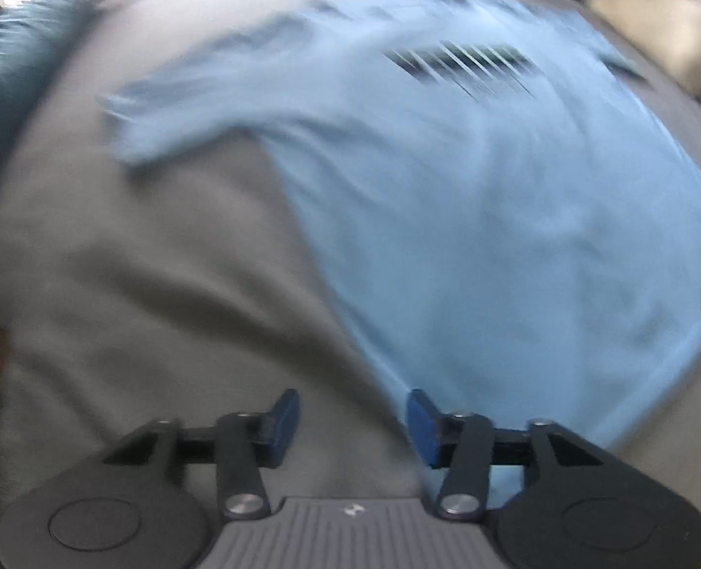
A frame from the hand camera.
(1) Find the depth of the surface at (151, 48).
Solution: The surface at (151, 48) sits about 365 millimetres away.
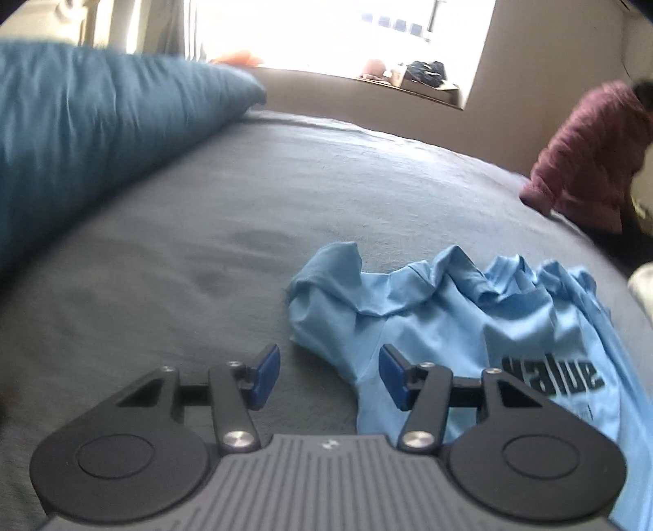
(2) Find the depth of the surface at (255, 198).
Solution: The surface at (255, 198) sits about 415 millimetres away.
